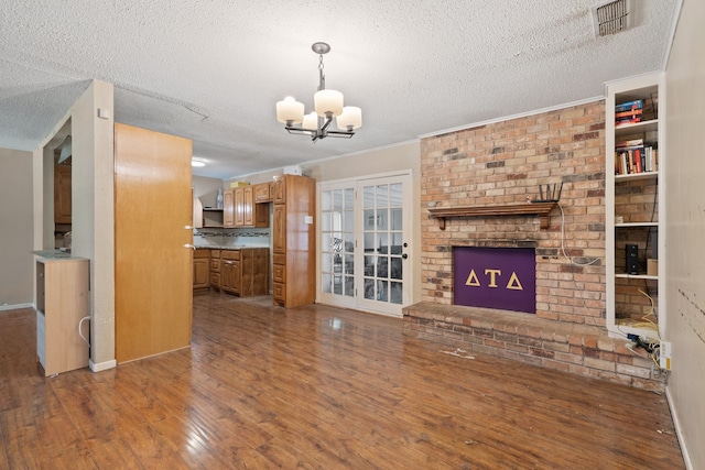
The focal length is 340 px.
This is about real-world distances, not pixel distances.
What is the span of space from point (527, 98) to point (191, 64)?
2.90m

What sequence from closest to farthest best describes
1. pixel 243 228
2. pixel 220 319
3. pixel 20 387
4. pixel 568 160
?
pixel 20 387 < pixel 568 160 < pixel 220 319 < pixel 243 228

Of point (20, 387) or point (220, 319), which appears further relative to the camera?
point (220, 319)

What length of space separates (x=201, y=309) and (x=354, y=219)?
2696mm

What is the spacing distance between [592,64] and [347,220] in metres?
3.55

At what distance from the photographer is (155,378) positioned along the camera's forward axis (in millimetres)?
2725

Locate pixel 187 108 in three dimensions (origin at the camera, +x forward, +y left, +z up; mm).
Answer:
(3439, 1658, 1275)

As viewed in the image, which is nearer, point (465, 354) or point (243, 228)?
point (465, 354)

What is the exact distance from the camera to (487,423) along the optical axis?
2094 mm

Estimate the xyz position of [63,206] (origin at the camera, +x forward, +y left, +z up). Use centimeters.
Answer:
(509, 431, 43)

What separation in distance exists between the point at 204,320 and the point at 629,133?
16.6 ft

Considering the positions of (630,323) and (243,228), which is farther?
(243,228)

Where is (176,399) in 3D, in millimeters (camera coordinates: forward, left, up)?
(2393, 1230, -1149)

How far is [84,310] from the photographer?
2918 millimetres

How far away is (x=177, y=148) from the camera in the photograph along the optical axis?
11.0 ft

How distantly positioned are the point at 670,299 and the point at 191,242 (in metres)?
3.98

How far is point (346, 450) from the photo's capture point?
183cm

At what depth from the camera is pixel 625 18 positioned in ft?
6.54

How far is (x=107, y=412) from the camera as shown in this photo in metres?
2.21

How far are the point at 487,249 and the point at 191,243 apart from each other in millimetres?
3200

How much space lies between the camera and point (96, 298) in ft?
9.25

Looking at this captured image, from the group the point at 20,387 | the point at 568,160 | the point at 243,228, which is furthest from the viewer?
the point at 243,228

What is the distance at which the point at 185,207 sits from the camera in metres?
3.43
